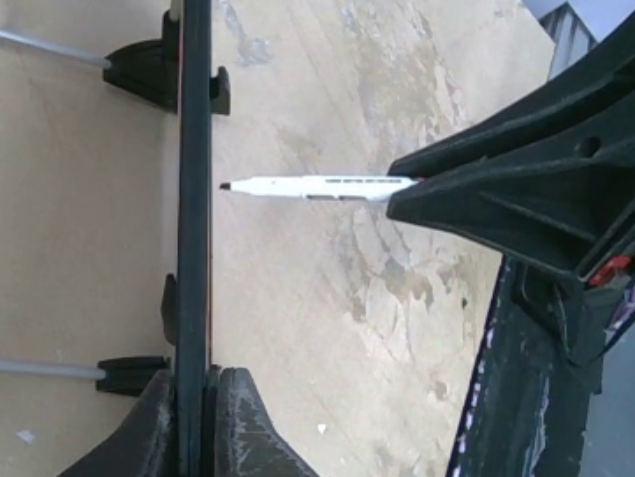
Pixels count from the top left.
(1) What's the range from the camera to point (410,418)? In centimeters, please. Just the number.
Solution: 45.6
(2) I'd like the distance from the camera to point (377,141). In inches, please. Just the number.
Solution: 20.7
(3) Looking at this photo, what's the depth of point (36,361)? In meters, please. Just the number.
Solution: 0.308
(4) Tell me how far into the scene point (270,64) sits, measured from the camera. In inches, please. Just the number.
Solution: 18.7
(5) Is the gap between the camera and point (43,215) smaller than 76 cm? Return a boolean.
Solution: true
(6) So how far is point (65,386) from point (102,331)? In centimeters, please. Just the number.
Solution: 3.1
